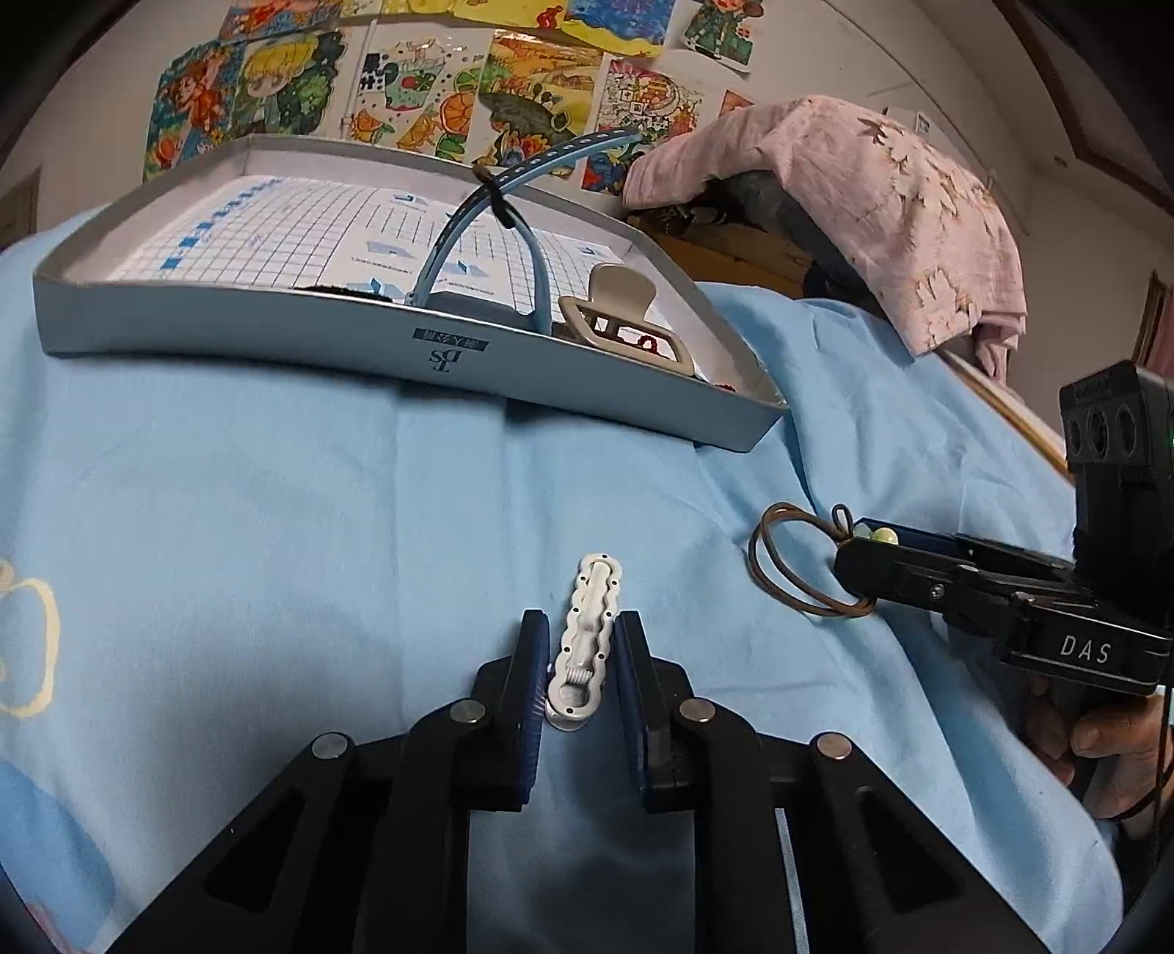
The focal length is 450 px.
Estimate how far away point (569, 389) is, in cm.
16.0
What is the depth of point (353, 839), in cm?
5.1
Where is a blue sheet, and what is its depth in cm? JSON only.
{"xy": [294, 529], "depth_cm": 9.3}
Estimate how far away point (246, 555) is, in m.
0.08
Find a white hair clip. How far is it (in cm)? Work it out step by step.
Position in the image: (585, 646)
Edge pixels: (561, 637), (609, 648)
Size in the image = sqrt((609 - 561)**2 + (648 - 637)**2) = 49 px
Real size ~ 1.1 cm
Distance = focal length * real size / size in the image = 450 * 1.1 / 49 = 10.1 cm
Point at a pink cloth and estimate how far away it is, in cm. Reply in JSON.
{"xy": [866, 213], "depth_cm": 35.2}
